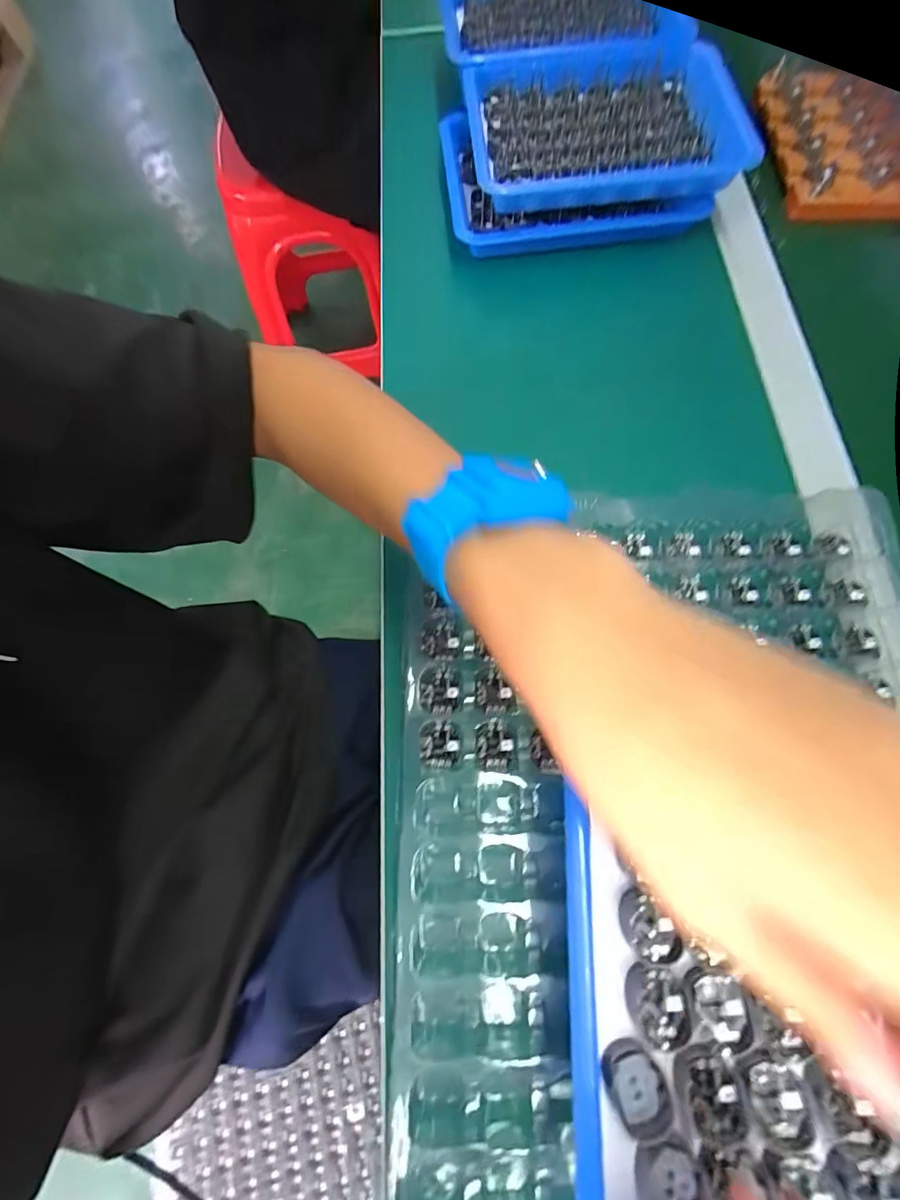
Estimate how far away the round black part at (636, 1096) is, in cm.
18.9
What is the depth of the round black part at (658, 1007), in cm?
19.6
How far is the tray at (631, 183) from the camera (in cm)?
35.2
